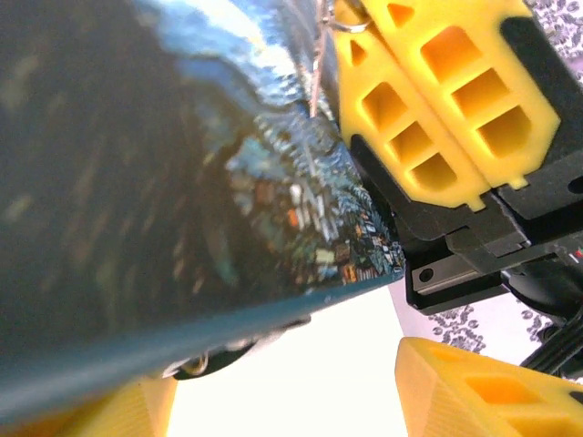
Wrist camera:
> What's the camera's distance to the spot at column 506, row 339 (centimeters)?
I'd estimate 55.1 cm.
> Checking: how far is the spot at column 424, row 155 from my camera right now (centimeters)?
9.5 cm, roughly.
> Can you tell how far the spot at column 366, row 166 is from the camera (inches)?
4.1 in, roughly.
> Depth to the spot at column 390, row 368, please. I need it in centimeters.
That's 40.8 cm.
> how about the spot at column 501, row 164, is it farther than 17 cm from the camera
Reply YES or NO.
NO.
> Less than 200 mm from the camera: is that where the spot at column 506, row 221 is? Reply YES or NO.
YES.
